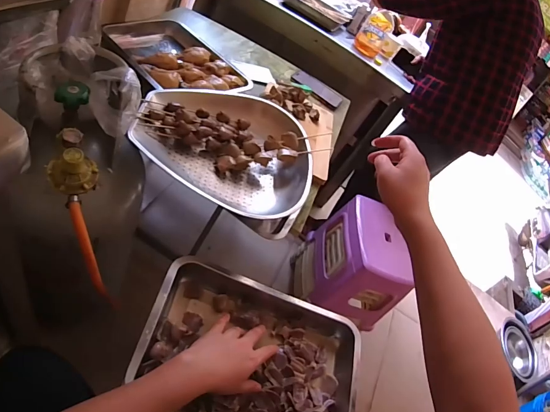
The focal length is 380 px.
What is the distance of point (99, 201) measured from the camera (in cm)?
59.9

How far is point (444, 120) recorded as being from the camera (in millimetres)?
1008

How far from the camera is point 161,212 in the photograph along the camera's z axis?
133.5 cm

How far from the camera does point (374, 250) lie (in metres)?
1.104

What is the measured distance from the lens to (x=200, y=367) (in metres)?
0.422

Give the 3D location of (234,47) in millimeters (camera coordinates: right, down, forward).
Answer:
(-124, -512, 1141)

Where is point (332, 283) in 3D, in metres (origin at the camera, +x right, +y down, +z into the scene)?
(0.175, 0.234, 1.125)

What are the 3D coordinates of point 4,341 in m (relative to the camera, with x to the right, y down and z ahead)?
(-0.533, 0.276, 0.576)

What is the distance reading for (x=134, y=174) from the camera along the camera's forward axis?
645 mm

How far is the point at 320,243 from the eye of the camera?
3.993 ft

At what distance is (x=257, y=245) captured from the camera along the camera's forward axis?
52.67 inches

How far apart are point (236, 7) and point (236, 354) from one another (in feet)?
4.212

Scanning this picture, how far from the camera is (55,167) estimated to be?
17.71 inches
